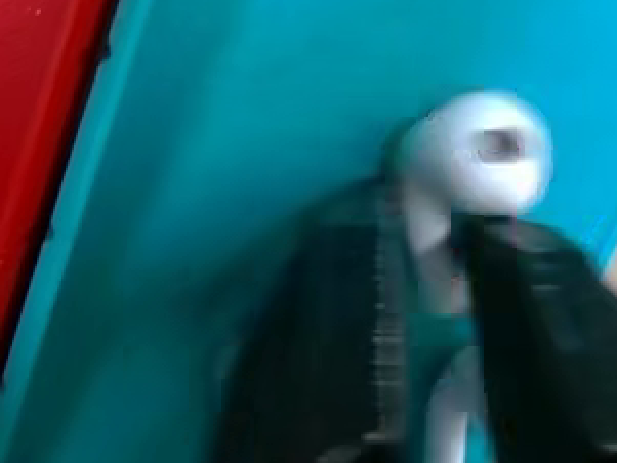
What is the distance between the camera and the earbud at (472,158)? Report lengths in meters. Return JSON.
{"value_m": 0.092}
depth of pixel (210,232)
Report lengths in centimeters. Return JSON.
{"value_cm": 9.5}
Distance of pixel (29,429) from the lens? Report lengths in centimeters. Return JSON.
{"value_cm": 9.5}
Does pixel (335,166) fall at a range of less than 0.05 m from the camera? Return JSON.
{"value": false}
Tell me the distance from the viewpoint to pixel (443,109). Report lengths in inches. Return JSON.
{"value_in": 3.7}
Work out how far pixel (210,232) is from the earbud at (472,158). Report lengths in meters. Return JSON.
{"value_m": 0.031}
